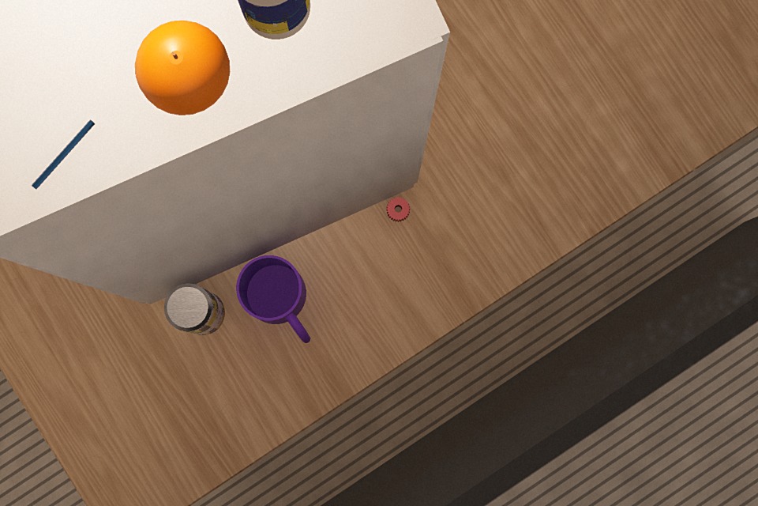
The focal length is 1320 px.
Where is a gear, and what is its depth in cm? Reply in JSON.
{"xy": [398, 204], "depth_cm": 157.5}
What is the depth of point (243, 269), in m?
1.48
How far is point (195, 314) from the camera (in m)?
1.45
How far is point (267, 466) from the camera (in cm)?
233.5
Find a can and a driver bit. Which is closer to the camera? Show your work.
Can: at (194, 309), depth ≈ 144.7 cm
Driver bit: at (63, 154), depth ≈ 88.9 cm
Compare the depths: 88.9 < 144.7
Answer: driver bit
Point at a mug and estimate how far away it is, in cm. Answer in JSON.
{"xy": [272, 292], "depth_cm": 157.9}
